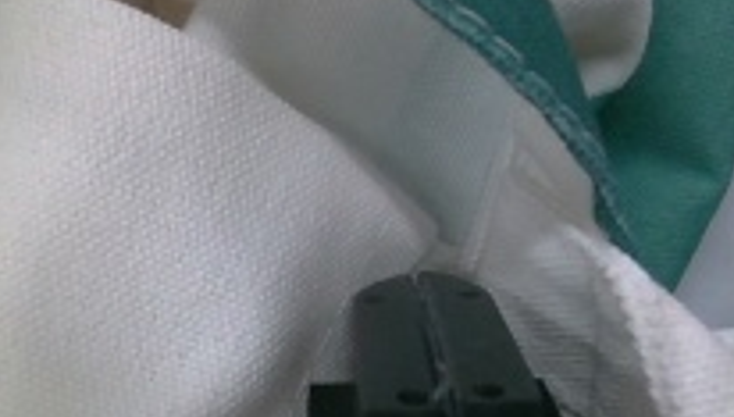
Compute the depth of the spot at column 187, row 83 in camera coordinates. 9.2 centimeters
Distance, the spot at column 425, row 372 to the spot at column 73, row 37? 5.5 centimeters
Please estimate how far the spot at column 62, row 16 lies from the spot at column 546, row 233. 6.5 centimeters
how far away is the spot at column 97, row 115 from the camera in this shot 8.8 centimeters
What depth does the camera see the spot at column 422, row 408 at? 7.6 centimeters
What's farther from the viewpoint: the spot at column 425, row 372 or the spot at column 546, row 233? the spot at column 546, row 233
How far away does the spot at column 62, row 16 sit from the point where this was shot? 9.1 centimeters
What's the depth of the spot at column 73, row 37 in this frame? 9.0 centimeters
